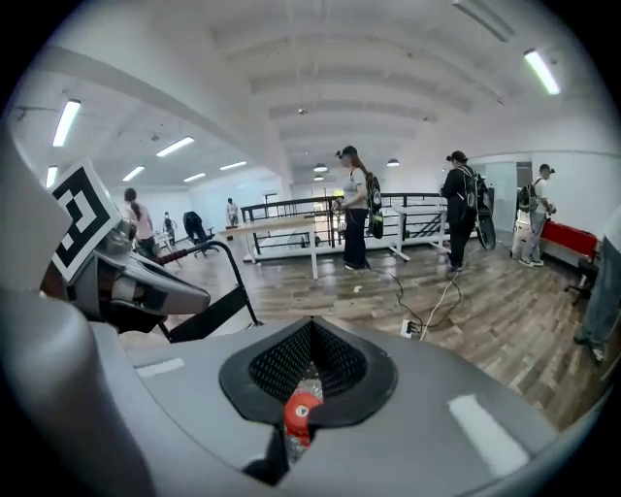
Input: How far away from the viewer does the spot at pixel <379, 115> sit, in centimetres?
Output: 338.4 centimetres
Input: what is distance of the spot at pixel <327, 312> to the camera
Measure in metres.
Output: 1.234 metres
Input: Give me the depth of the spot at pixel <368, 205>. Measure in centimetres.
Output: 164.3 centimetres
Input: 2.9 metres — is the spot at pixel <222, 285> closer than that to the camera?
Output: Yes
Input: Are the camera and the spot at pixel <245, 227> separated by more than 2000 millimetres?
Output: No
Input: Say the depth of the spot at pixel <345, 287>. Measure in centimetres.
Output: 155.5 centimetres
